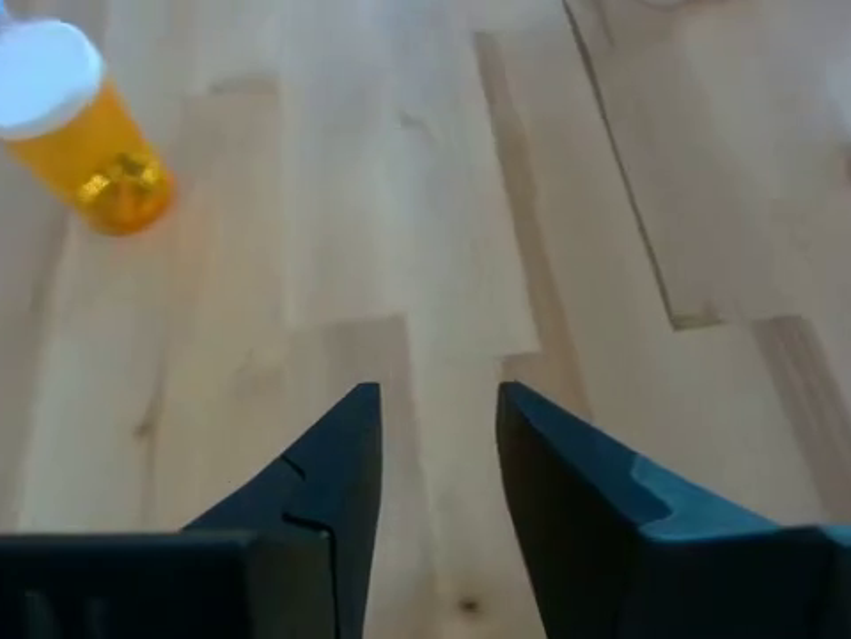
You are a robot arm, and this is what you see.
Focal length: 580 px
In its own frame, the gripper should go toward the white cap at (x=23, y=82) by 128 millimetres to the left and 63 millimetres up.
In the gripper's forward direction, the gap from the tips to the white cap at (x=23, y=82) measures 97 millimetres.
